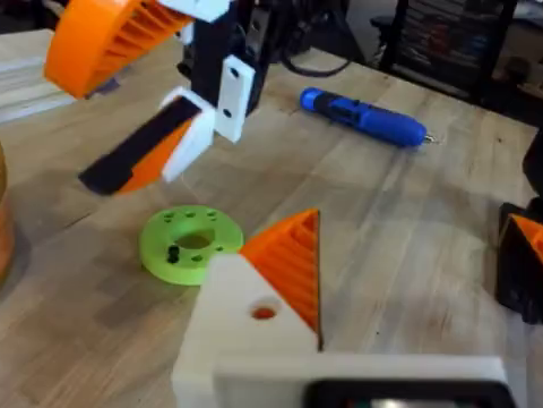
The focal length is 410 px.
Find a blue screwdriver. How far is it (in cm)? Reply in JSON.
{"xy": [394, 128], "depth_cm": 64.0}
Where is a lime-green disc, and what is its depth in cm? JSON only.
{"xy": [190, 232], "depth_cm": 38.5}
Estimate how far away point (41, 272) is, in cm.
32.7
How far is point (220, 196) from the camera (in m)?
0.454
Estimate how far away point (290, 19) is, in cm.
26.2
